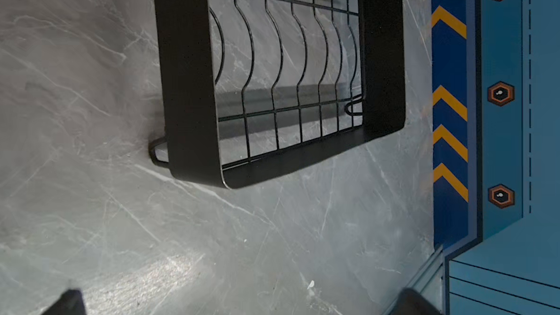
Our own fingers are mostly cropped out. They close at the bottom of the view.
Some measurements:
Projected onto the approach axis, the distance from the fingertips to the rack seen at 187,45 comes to 0.107 meters.
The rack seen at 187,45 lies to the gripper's left.
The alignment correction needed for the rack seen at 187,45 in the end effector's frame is 0.030 meters left and 0.048 meters up.
